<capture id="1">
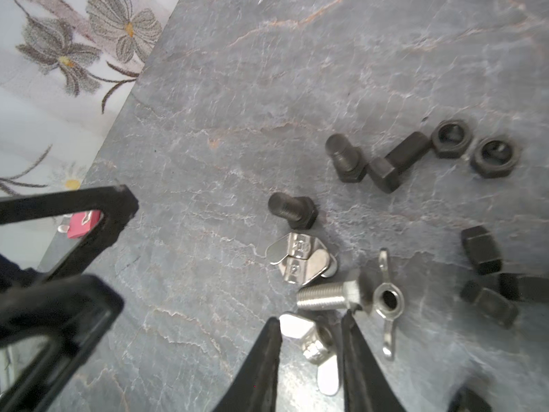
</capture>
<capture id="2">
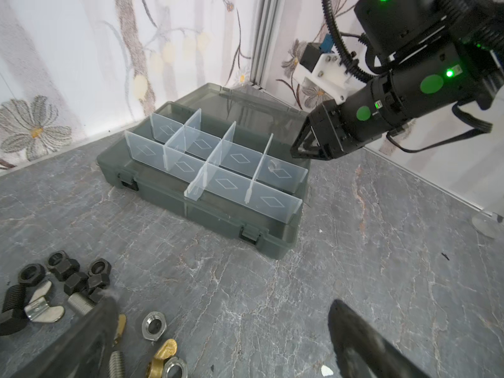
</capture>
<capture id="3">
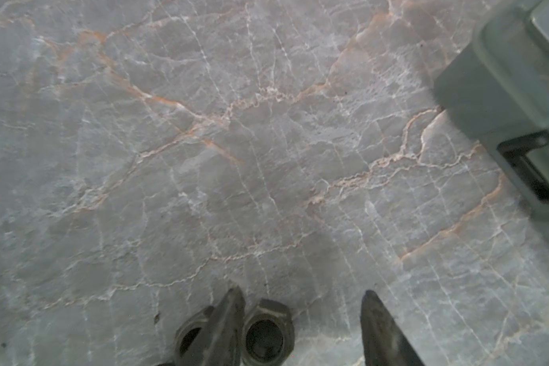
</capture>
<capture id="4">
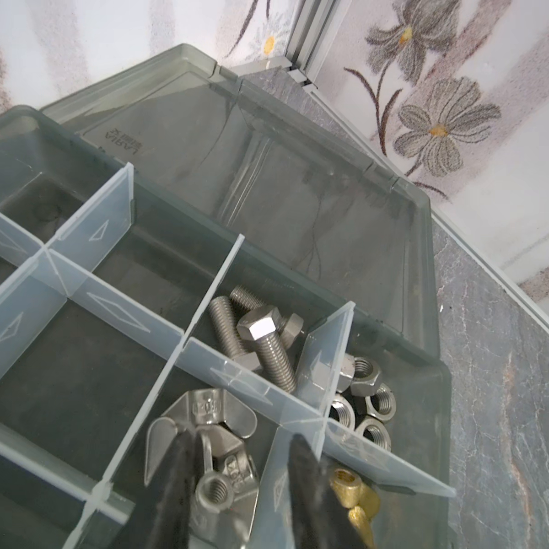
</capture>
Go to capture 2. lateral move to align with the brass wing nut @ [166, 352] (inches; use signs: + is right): -2.1
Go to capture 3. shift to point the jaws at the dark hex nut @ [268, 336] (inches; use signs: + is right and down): [-0.5, +0.9]
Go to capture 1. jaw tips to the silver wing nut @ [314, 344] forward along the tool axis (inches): 1.2
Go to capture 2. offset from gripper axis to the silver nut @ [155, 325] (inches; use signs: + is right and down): [-2.8, +5.5]
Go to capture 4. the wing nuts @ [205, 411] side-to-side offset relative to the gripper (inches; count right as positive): -0.7
